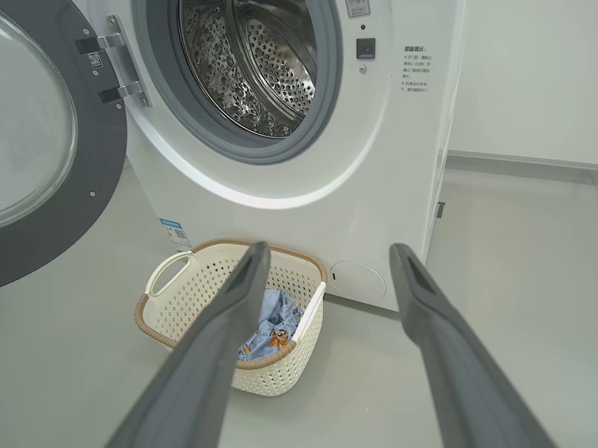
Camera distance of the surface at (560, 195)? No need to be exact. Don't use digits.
eighty-three centimetres

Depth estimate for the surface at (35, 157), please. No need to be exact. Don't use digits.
forty-four centimetres

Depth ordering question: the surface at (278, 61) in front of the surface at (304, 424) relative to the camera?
no

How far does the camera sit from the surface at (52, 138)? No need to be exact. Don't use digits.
forty-six centimetres

